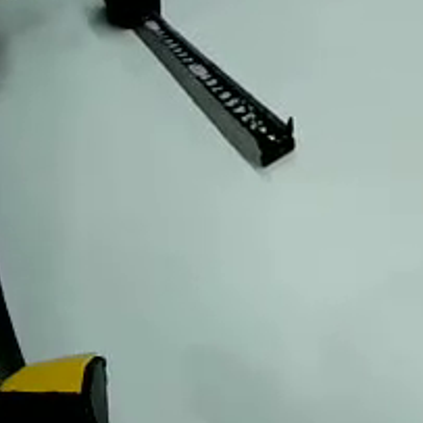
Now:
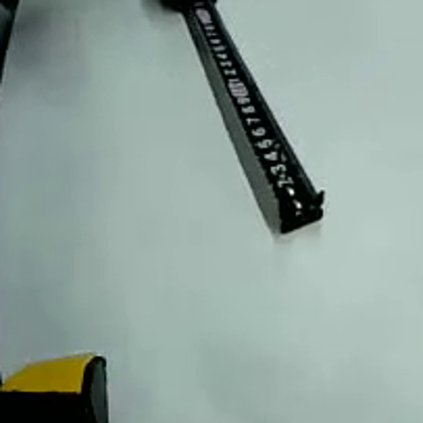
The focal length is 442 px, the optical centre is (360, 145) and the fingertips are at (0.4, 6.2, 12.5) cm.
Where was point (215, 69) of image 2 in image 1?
[174, 61]
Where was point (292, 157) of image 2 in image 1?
[259, 105]
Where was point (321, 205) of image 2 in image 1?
[292, 133]
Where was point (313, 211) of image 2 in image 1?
[286, 140]
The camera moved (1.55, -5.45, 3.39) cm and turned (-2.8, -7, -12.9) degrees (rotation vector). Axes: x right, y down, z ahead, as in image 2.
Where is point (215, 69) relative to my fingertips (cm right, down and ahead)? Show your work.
Same point in image 1: (174, 61)
Lens distortion: too large to triangulate
Depth by eye ≈ 28.8 cm
Right of the camera ≈ -9.9 cm
Down from the camera ≈ -5.2 cm
From the fingertips = (right, down, depth) − fingertips = (-9.9, -5.2, 28.8) − (0.4, 6.2, 12.5) = (-10.3, -11.4, 16.3) cm
Between the fingers? no
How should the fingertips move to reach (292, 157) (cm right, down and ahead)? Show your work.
Same point in image 1: (259, 105)
Lens distortion: small
With the camera's turn undone = (259, 105) rotated by (2.8, 7, 12.9) degrees = (327, 69)
Parallax in y = 69 − 157 = -88 px
Pixels from centre = 69 − 145 = -76 px
Depth = (focal length × move down − pixels from centre × move ahead) / parallax = (442 × (-5.45) − (-76) × 3.39) / (-88) = (-2408.9 − (-257.64)) / (-88) = -2151.26 / (-88) = 24.4 cm
Right of the camera = (x − centre x) × depth / focal length = (292 − 360) × 24.4 / 442 = -3.8 cm
Down from the camera = (y − centre y) × depth / focal length = (157 − 145) × 24.4 / 442 = 0.7 cm
From the fingertips = (right, down, depth) − fingertips = (-3.8, 0.7, 24.4) − (0.4, 6.2, 12.5) = (-4.2, -5.5, 11.9) cm
Between the fingers? no
